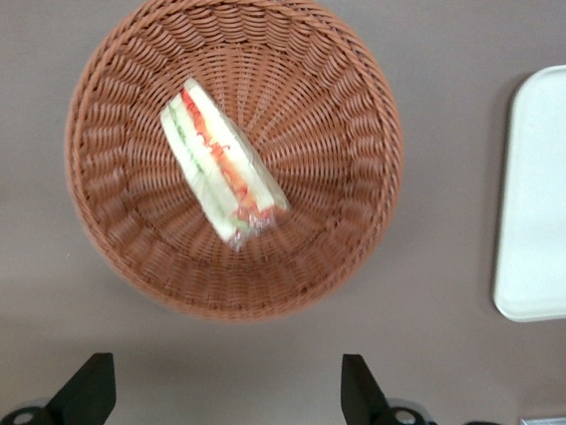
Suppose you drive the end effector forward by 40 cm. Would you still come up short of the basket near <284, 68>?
No
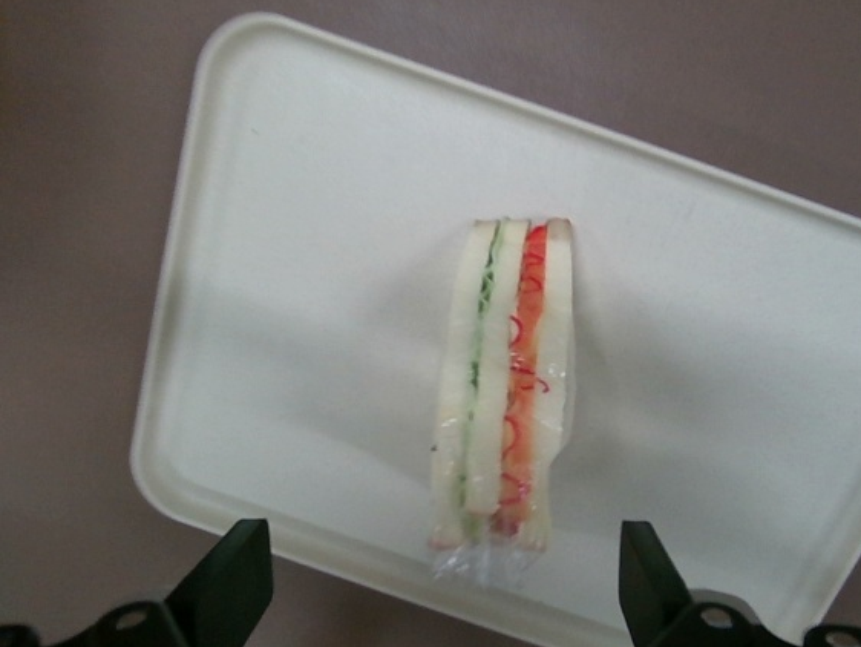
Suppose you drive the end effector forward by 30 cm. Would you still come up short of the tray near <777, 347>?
No
